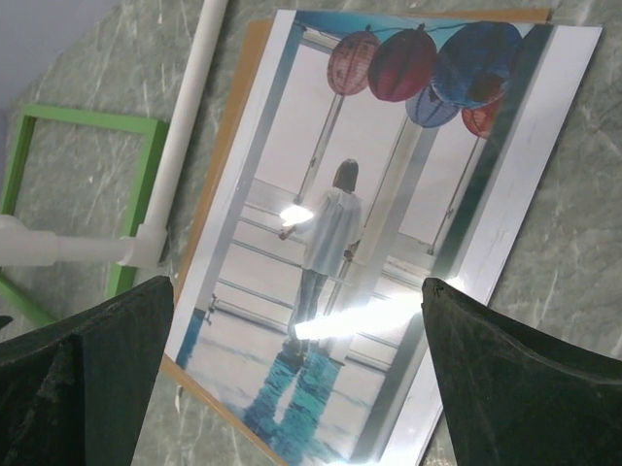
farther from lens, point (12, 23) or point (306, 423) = Point (12, 23).
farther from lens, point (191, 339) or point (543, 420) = Point (191, 339).
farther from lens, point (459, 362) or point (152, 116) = Point (152, 116).
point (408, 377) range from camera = 0.315 m.
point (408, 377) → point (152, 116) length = 0.457 m.
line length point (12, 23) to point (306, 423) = 0.762 m.
